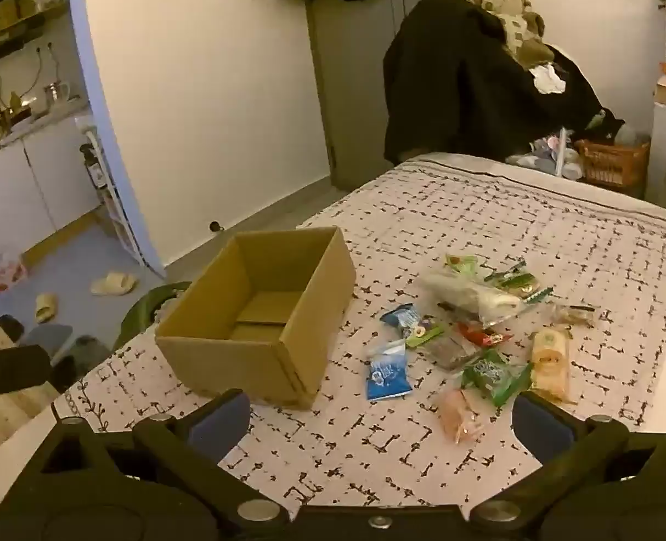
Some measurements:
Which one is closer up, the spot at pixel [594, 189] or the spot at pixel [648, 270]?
the spot at pixel [648, 270]
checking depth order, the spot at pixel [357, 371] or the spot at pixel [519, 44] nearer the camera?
the spot at pixel [357, 371]
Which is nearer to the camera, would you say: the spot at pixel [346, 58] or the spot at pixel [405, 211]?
the spot at pixel [405, 211]
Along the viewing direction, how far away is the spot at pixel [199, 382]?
about 42.3 cm
